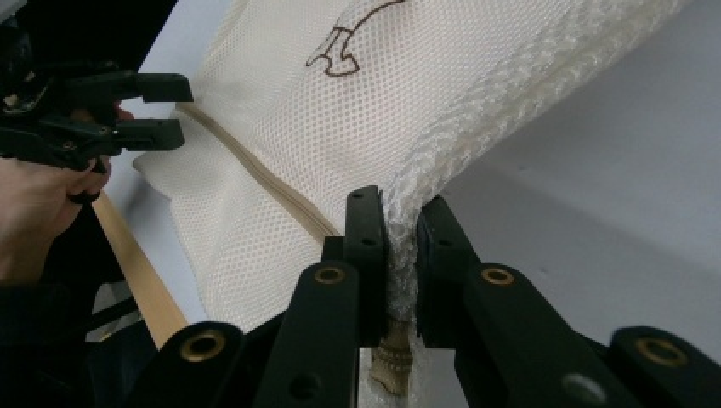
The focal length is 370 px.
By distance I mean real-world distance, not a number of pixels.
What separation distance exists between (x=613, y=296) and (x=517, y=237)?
3.9cm

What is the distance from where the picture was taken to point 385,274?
87mm

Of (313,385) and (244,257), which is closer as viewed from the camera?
(313,385)

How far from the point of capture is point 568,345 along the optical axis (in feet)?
0.177

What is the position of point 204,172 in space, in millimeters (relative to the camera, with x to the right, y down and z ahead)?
(-123, -25, 293)

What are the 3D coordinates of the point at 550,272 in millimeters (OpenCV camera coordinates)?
(74, 27, 143)

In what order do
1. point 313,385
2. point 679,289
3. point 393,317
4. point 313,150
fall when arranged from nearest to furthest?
1. point 313,385
2. point 393,317
3. point 679,289
4. point 313,150

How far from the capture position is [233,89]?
315 millimetres

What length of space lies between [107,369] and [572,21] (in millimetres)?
452

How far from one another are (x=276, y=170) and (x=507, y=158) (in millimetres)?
146

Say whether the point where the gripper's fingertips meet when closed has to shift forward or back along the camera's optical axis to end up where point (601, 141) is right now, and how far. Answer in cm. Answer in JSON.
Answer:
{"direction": "forward", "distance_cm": 3.3}

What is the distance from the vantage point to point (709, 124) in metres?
0.127

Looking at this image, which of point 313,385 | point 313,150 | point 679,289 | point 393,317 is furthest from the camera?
point 313,150

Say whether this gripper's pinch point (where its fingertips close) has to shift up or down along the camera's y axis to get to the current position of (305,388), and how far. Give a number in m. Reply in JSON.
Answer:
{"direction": "down", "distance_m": 0.019}

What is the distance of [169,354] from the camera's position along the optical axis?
5.6cm

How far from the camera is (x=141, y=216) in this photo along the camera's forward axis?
0.352 m

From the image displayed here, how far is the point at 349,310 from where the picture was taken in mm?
63

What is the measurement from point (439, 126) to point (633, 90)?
93 mm

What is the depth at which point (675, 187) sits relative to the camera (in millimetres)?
128

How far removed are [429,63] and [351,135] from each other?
5.9 cm

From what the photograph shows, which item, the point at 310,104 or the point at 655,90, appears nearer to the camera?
the point at 655,90

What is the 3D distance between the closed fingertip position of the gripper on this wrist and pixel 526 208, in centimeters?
7.5

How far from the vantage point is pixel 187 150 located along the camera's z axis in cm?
31.7

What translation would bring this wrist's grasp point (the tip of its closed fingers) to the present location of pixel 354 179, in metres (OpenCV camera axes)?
(-0.012, -0.020, 0.096)

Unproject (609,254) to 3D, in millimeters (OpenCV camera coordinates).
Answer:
(91, 18, 134)

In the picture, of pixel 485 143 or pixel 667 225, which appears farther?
pixel 667 225

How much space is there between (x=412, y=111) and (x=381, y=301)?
0.141 metres
